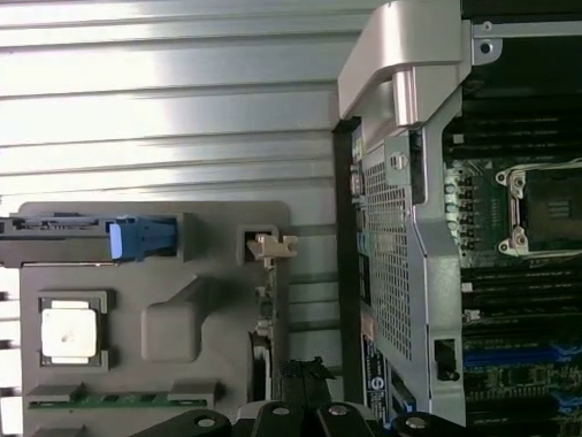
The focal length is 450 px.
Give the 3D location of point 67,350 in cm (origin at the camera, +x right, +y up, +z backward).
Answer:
(-17.5, -10.3, -34.4)

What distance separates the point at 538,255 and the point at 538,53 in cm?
18.0

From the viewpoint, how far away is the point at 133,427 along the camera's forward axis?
1.183ft

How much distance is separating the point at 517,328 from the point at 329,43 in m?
0.278

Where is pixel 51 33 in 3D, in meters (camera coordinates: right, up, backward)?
(-0.197, 0.151, -0.370)

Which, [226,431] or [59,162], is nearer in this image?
[226,431]

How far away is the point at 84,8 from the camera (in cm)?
37.1

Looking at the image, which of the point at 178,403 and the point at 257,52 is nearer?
the point at 178,403

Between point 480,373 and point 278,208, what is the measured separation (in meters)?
0.211

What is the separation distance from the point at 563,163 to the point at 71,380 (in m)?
0.433

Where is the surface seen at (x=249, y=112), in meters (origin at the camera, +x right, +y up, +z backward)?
(-0.035, 0.087, -0.375)

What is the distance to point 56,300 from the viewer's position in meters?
0.347

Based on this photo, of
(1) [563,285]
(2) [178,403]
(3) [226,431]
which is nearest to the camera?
(3) [226,431]

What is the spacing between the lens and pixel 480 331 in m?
0.363

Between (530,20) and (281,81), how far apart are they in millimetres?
202

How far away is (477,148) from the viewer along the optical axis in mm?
364

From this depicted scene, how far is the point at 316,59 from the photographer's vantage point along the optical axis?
14.85 inches

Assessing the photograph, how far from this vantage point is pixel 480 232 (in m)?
0.364

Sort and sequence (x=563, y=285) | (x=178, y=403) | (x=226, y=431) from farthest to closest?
(x=563, y=285) → (x=178, y=403) → (x=226, y=431)

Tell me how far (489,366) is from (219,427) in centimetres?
33.0

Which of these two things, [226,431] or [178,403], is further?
[178,403]

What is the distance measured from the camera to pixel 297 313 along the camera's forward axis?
1.234 ft

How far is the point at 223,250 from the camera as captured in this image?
1.208 feet
